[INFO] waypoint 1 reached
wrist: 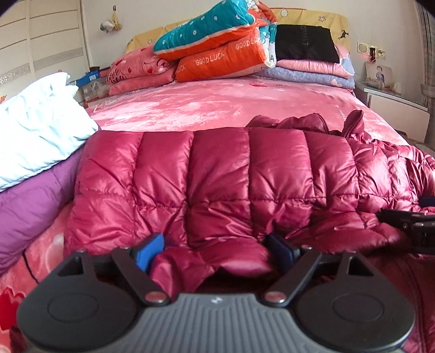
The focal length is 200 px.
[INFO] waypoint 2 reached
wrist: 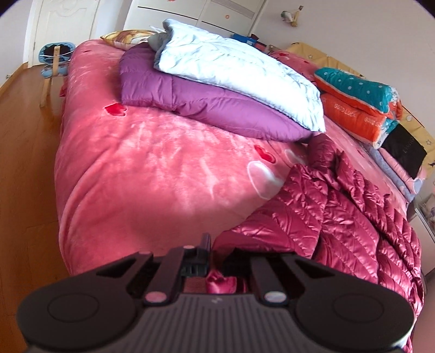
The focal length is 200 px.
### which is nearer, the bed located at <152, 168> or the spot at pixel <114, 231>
The spot at pixel <114, 231>.

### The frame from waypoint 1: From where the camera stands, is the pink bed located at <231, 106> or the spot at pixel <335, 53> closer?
The pink bed located at <231, 106>.

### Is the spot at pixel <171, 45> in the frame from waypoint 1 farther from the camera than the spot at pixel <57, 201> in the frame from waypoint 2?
Yes.

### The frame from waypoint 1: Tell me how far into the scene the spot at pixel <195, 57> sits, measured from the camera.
About 91 centimeters.

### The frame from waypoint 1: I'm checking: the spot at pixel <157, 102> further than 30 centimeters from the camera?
Yes.

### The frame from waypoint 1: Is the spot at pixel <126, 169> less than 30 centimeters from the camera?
Yes.

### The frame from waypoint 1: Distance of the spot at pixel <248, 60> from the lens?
About 80 centimeters.

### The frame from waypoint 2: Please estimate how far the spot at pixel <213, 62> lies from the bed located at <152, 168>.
About 20 centimeters.

